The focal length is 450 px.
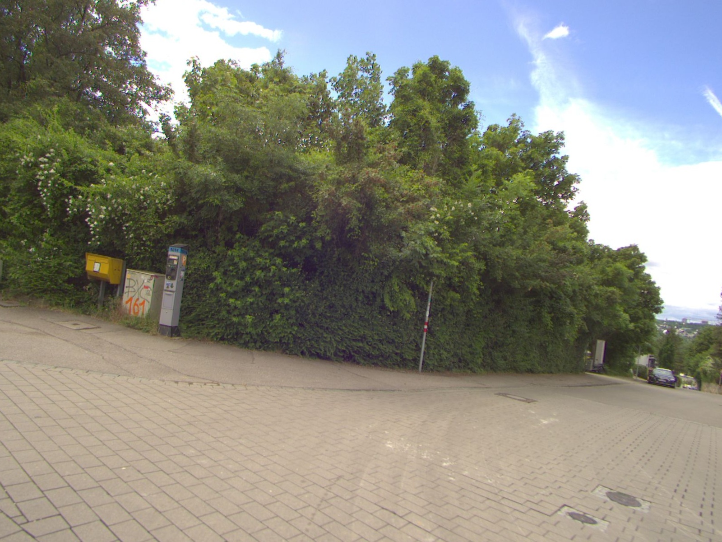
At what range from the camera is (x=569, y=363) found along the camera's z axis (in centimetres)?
2611

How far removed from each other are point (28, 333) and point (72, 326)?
98 cm

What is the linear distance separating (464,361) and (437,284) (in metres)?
3.85

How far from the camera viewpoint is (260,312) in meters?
9.58

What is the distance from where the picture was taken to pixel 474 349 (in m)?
15.2

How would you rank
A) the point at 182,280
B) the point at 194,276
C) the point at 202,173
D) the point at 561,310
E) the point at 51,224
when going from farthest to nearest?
the point at 561,310 → the point at 51,224 → the point at 194,276 → the point at 182,280 → the point at 202,173

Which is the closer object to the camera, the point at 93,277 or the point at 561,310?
the point at 93,277

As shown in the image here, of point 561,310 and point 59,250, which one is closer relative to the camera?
point 59,250

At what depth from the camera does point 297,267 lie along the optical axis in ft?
36.9

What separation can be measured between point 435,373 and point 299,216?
6.22m

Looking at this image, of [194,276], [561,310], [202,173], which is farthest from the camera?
[561,310]

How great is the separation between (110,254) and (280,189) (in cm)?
486

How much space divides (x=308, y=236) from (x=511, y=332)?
10403mm

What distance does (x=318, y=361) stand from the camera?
983cm

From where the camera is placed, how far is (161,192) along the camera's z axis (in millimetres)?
9858

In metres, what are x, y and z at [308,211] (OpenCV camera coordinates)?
(-1.15, -1.26, 9.76)

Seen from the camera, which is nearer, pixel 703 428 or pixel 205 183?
pixel 205 183

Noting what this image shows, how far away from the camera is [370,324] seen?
10.8 metres

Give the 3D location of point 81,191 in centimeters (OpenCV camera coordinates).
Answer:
(-606, -165, 936)

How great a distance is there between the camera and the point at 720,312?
68670 millimetres

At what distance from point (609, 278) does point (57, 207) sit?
28009mm

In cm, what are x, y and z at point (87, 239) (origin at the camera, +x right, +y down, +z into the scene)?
(-657, -74, 1036)

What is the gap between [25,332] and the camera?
7.60m
